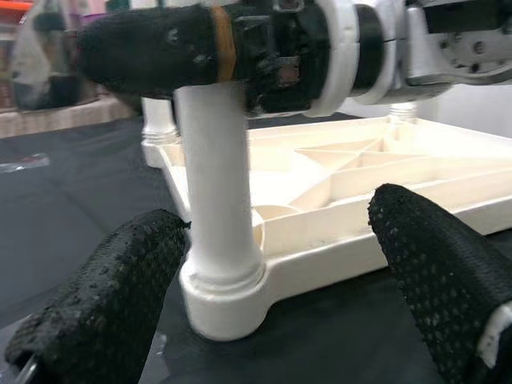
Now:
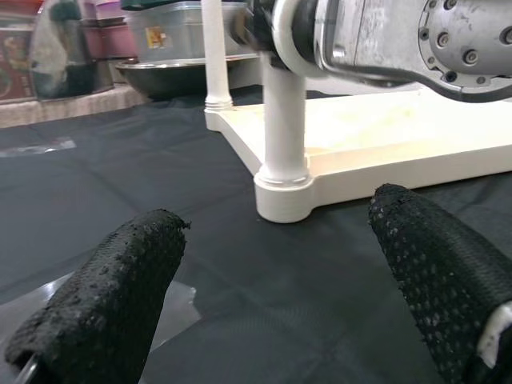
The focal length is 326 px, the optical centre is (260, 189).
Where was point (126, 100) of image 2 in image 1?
[110, 112]
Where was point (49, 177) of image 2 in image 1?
[18, 199]
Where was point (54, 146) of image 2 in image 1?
[26, 163]
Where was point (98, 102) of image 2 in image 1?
[82, 114]
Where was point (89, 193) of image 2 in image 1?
[59, 218]
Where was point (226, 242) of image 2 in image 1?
hidden
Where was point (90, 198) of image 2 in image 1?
[59, 224]
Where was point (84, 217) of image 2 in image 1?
[50, 247]
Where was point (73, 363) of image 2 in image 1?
on the gripper
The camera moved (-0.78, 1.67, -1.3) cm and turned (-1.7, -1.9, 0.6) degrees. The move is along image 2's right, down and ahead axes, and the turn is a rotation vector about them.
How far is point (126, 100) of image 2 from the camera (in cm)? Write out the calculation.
Same point in image 1: (110, 112)
Lens distortion: small
With the camera's turn undone = (110, 112) rotated by (1.7, 1.9, -0.6) degrees = (121, 104)
Parallax in x = 121 − 126 = -5 px, too small to triangulate
Depth ≈ 98.3 cm
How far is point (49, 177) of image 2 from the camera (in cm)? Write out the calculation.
Same point in image 1: (18, 199)
Lens distortion: small
With the camera's turn undone = (18, 199) rotated by (1.7, 1.9, -0.6) degrees = (35, 192)
Parallax in y = 192 − 177 = 15 px
Pixels from centre = 192 − 189 = 3 px
Depth = (focal length × move down − pixels from centre × move ahead) / parallax = (326 × 1.67 − 3 × (-1.3)) / 15 = (544.42 − (-3.9)) / 15 = 548.32 / 15 = 36.6 cm
